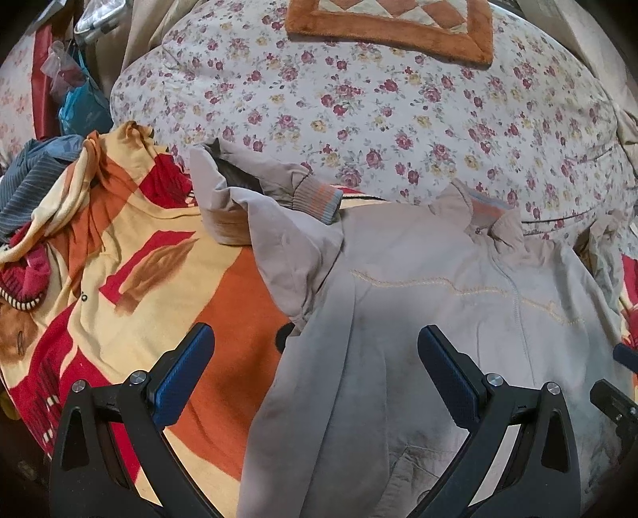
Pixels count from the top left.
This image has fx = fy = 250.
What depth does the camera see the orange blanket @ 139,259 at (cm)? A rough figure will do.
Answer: 27 cm.
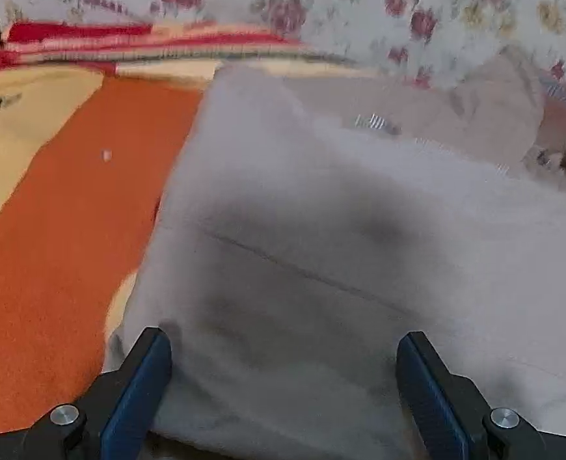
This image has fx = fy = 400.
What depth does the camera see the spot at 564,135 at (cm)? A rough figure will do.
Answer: 25 cm.
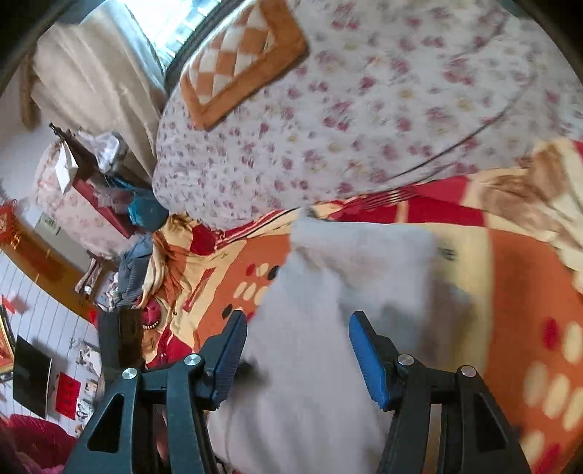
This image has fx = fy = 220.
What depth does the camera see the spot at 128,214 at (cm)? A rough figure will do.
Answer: 96 cm.
